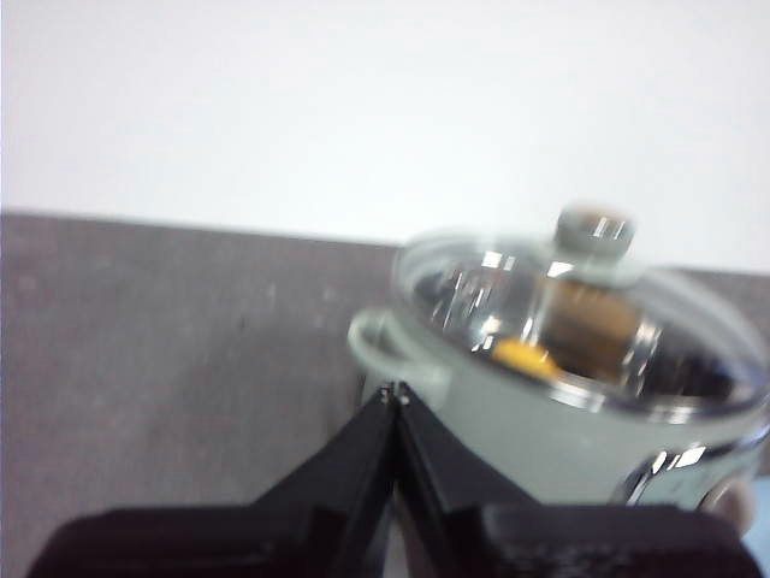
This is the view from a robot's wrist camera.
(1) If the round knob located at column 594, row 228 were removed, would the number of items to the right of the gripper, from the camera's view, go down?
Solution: yes
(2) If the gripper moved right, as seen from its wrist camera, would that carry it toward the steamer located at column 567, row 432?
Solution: yes
